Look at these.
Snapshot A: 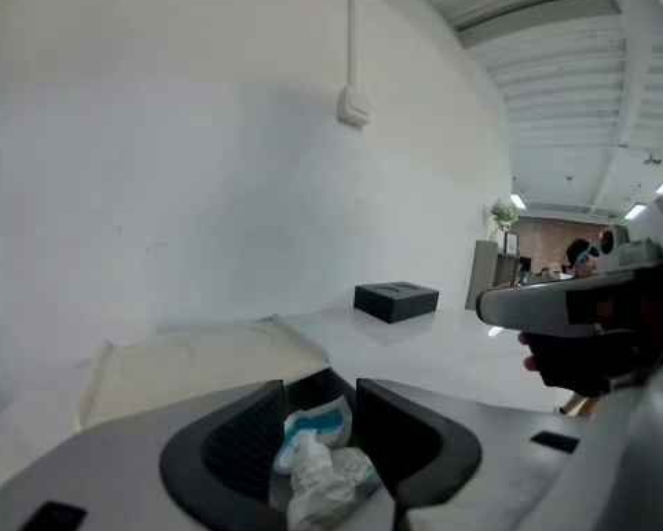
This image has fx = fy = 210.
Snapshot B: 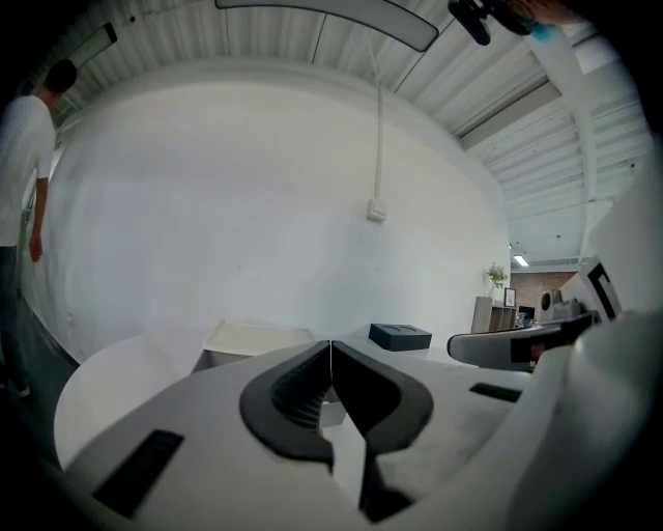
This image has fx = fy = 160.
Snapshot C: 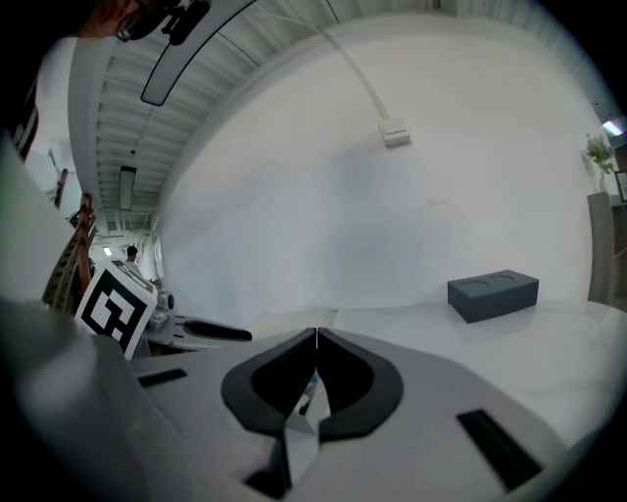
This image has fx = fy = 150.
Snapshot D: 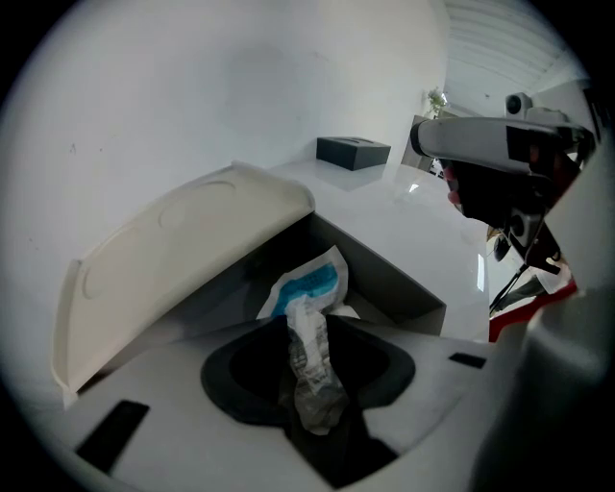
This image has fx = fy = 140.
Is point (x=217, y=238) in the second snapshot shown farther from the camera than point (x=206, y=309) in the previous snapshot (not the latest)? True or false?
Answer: False.
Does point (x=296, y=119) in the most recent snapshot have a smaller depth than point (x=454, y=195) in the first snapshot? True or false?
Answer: True.
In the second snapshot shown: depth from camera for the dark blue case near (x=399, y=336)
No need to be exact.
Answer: 54 centimetres.
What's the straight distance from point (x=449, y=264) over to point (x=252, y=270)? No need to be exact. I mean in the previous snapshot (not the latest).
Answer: 82 centimetres.
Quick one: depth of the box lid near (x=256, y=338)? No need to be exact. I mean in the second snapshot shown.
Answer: 33 centimetres.
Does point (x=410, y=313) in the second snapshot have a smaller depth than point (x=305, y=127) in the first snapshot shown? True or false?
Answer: False.
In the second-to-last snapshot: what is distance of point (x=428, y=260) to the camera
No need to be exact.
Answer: 40 centimetres.
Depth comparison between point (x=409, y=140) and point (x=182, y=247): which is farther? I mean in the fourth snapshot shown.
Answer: Point (x=409, y=140).
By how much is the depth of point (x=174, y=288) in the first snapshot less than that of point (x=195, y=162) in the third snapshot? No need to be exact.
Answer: 66 centimetres.
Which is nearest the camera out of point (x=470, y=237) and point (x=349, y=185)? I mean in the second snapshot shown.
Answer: Point (x=349, y=185).
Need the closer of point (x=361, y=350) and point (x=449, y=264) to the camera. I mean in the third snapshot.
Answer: Point (x=361, y=350).
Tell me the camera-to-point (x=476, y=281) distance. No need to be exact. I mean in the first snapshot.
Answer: 113 centimetres.
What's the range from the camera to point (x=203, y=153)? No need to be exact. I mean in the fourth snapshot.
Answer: 24 centimetres.
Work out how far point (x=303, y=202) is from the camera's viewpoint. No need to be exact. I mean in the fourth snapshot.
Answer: 12 centimetres.
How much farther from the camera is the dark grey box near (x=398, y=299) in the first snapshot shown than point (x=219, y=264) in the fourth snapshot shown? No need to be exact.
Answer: 44 centimetres.
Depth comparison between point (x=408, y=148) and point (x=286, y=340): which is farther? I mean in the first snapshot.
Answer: Point (x=408, y=148).
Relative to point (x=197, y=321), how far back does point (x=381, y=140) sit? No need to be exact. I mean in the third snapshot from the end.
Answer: 27 centimetres.
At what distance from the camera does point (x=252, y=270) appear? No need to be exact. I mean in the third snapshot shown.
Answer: 72 centimetres.
